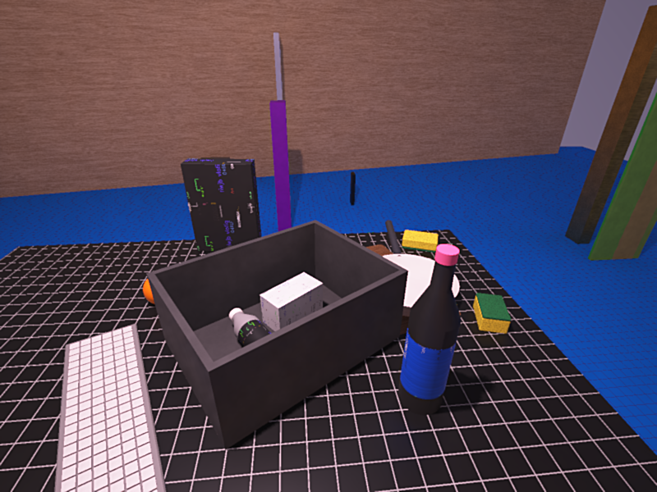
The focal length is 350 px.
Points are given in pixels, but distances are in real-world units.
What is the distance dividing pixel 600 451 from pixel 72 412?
2.764 feet

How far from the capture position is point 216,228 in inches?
41.42

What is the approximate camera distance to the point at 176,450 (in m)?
0.544

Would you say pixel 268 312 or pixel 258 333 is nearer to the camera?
pixel 258 333

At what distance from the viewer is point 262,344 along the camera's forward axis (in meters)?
0.508

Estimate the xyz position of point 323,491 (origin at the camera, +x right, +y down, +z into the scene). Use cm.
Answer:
(-0.6, 34.4, 49.4)

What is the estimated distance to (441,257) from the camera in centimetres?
48.3

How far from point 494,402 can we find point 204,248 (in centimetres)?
85.9

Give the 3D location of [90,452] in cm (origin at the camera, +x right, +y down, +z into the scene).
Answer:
(-35.2, 30.6, 52.3)

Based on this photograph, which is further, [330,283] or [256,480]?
[330,283]

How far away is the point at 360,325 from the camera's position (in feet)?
2.135

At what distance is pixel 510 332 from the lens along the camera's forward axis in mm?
780

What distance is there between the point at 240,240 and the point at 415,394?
68.9cm

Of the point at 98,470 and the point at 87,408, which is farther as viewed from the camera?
the point at 87,408

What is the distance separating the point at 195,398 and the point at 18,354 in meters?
0.402

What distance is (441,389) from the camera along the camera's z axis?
22.78 inches

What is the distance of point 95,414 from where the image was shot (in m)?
0.580
